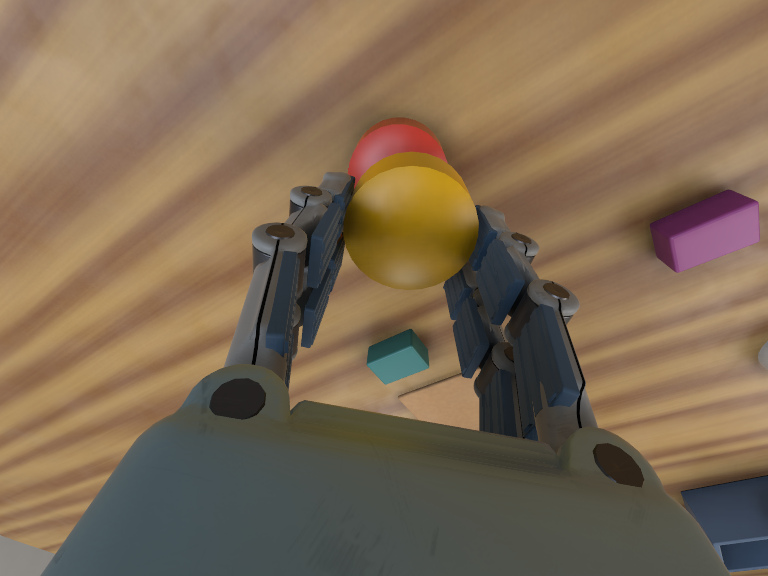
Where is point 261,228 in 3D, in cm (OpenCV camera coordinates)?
(-3.4, -1.6, 9.3)

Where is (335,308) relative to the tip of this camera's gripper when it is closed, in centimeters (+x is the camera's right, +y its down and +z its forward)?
(-4.8, 3.0, 12.2)

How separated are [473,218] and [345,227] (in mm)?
52

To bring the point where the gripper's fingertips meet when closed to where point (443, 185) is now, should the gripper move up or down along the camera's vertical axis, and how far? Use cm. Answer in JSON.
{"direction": "up", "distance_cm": 2.4}

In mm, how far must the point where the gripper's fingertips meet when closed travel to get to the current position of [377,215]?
26

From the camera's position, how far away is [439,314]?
10.57 inches

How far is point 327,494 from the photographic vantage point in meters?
0.04

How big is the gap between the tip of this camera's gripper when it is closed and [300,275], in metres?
0.06

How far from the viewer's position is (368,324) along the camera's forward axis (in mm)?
278

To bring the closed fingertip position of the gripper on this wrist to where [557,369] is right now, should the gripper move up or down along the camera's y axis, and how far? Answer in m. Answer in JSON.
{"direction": "down", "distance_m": 0.032}

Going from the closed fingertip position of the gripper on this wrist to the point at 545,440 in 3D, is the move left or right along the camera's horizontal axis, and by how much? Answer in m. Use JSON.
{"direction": "right", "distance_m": 0.024}

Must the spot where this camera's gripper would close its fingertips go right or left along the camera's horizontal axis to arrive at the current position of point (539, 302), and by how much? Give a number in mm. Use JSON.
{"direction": "right", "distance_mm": 36}

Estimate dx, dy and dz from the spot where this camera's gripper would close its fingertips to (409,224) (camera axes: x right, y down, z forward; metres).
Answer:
(0.001, -0.011, -0.018)

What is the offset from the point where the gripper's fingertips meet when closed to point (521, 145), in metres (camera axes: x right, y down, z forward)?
(0.071, -0.068, 0.046)

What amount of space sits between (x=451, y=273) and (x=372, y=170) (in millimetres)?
55

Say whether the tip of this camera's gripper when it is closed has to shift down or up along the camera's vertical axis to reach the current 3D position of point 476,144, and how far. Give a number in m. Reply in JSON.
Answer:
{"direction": "up", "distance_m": 0.069}

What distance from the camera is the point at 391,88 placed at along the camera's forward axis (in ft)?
0.59

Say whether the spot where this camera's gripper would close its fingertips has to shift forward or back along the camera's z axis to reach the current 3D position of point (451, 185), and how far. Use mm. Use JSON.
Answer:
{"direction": "back", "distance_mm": 22}

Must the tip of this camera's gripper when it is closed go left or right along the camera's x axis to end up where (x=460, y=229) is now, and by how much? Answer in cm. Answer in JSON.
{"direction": "right", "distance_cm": 2.2}

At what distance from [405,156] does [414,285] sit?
0.06 meters
